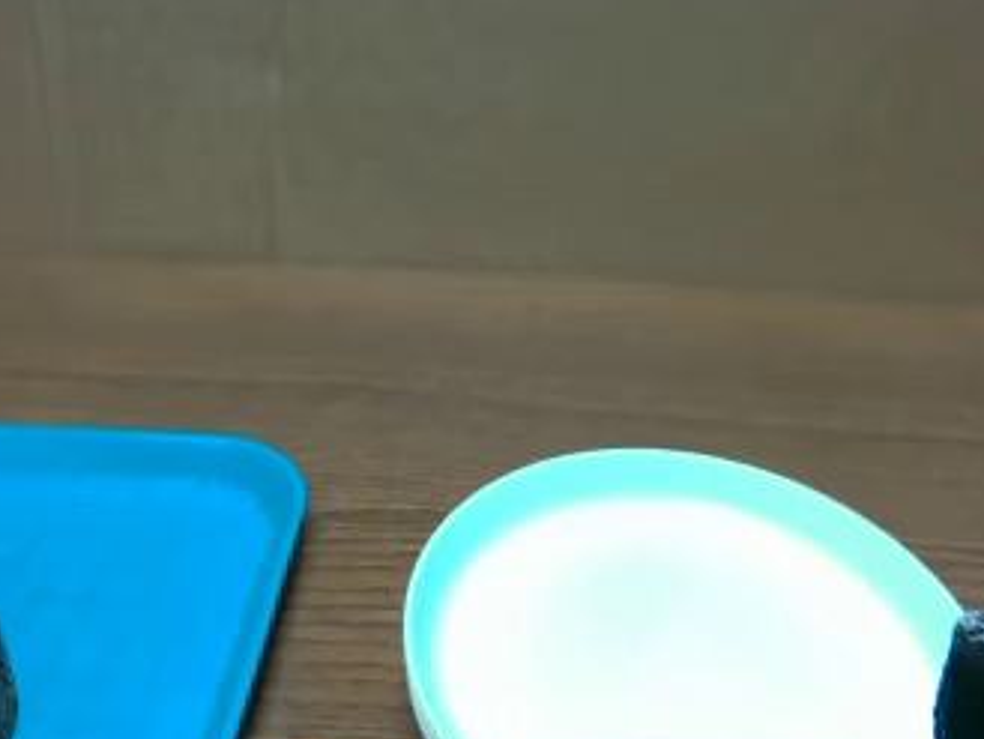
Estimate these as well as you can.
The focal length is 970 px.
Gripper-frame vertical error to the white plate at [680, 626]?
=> down: 16.6 cm
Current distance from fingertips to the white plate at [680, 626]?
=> 25.9 cm
